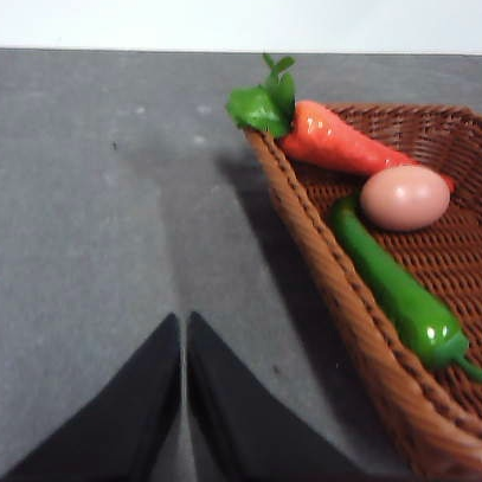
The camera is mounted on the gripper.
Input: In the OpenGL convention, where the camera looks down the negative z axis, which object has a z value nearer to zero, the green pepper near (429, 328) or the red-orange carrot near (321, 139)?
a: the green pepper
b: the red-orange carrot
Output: a
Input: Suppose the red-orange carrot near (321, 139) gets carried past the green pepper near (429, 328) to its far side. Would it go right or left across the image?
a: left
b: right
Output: b
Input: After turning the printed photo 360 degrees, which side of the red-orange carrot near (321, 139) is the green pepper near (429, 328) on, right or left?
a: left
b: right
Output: b
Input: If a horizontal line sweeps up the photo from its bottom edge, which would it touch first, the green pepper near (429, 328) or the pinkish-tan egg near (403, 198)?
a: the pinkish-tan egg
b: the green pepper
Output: b
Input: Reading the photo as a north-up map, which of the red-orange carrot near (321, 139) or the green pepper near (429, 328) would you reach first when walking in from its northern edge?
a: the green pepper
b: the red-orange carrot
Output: b
